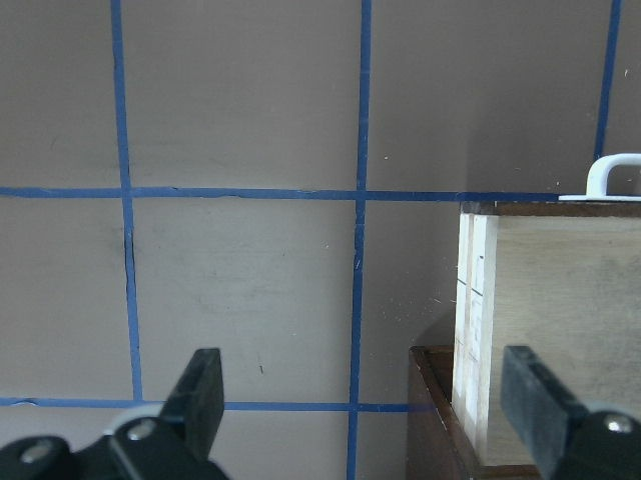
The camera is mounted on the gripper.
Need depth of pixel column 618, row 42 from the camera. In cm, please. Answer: 45.2
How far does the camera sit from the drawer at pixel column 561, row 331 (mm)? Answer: 374
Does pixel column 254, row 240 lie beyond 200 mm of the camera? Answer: yep
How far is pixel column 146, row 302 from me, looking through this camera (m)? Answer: 0.495
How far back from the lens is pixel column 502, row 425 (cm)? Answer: 36.2
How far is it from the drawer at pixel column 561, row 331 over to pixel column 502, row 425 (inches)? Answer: 3.5
